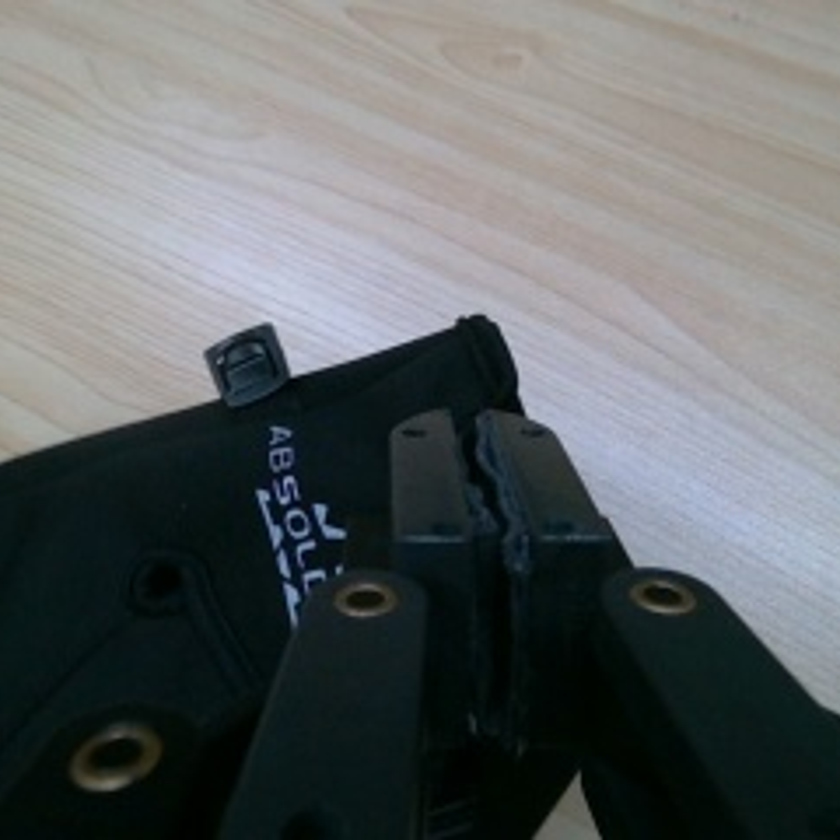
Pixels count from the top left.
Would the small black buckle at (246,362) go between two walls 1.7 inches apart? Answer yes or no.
Yes.

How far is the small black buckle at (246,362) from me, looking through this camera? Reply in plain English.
In camera coordinates, the small black buckle at (246,362) has a depth of 8.2 inches.

